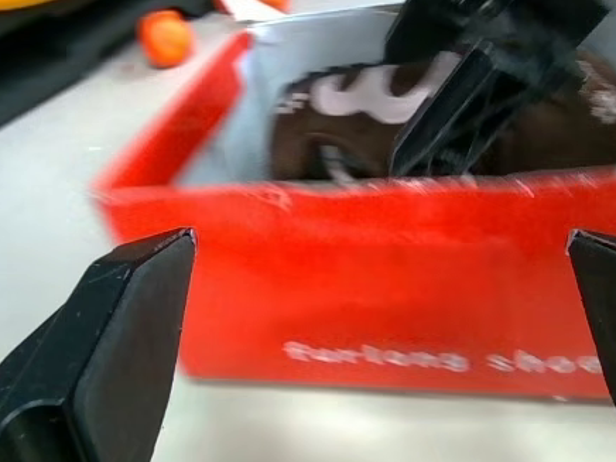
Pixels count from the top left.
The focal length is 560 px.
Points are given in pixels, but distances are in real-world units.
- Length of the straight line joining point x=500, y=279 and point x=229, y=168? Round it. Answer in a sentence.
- The distance separating point x=500, y=279 and point x=229, y=168 is roughly 5 inches.
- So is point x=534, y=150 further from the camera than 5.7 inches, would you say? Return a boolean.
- True
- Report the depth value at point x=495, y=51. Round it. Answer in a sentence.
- The scene depth at point x=495, y=51 is 7 inches.
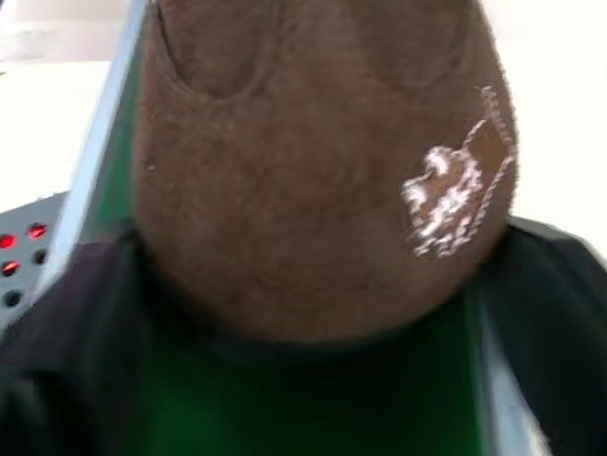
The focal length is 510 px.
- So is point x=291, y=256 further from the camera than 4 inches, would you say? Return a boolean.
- False
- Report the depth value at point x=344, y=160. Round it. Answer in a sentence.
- The scene depth at point x=344, y=160 is 3 inches.
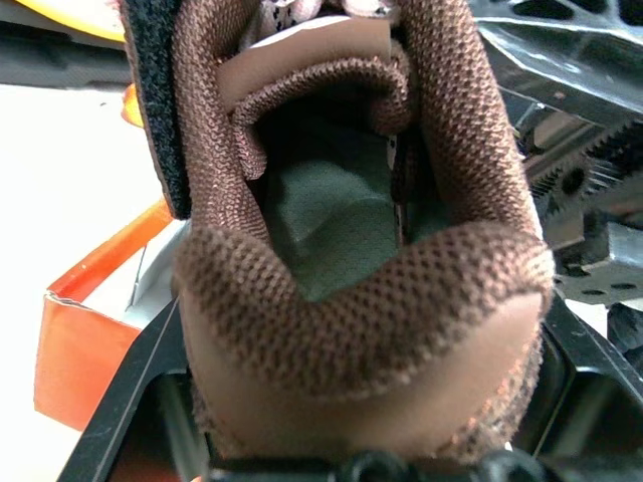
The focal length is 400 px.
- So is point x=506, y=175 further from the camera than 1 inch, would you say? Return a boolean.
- True
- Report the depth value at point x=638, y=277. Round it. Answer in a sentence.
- The scene depth at point x=638, y=277 is 3 inches.
